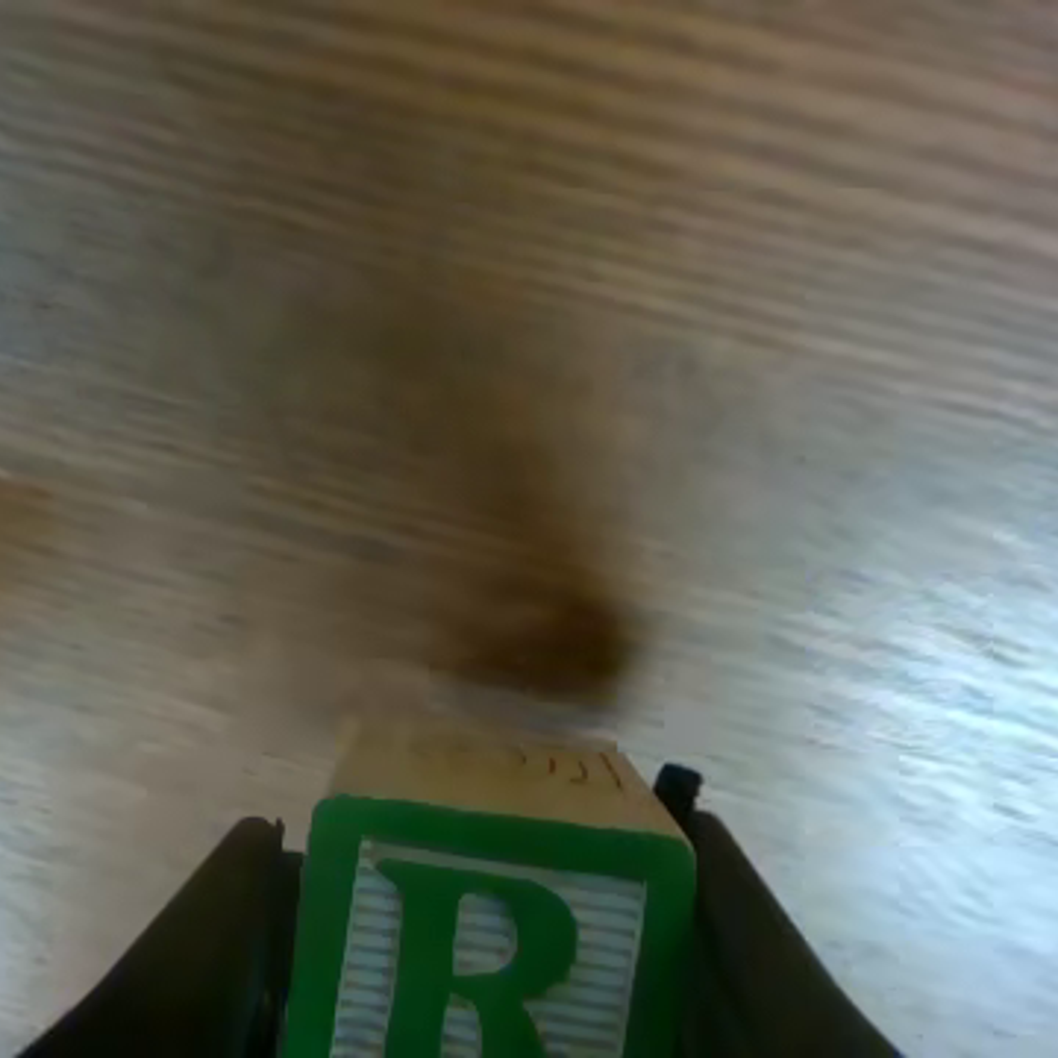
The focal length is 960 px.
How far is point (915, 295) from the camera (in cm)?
8.2
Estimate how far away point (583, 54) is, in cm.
7.7
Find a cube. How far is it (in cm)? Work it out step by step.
Position in the image: (498, 894)
Edges: (305, 883), (691, 915)
Apparent size = √((691 − 305)² + (915 − 883)²) = 387 px
Physical size ≈ 3.0 cm
Depth = focal length × physical size ÷ apparent size = 960 × 3.0 ÷ 387 = 7.4 cm
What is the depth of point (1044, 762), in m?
0.102
